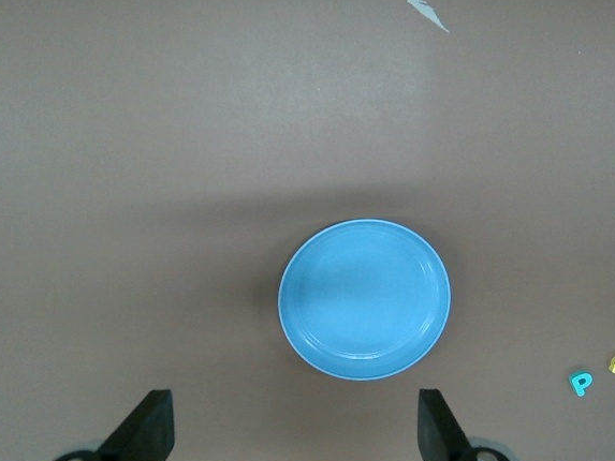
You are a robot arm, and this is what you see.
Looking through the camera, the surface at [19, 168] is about 46 centimetres away.
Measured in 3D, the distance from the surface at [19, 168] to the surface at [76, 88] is 11 centimetres.
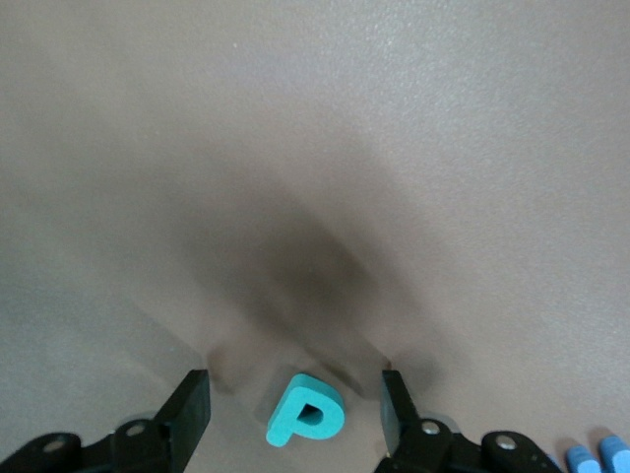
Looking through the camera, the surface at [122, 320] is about 15 centimetres away.
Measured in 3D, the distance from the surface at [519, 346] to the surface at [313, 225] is 9 centimetres.
